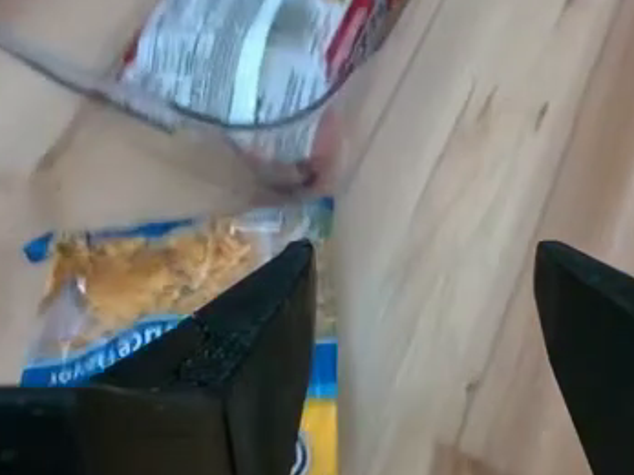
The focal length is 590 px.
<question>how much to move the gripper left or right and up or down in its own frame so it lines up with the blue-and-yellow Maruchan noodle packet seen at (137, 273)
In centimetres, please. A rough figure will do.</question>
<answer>11 left and 7 down</answer>
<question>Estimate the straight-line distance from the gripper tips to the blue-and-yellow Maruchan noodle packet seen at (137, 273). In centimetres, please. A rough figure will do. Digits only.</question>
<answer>17</answer>
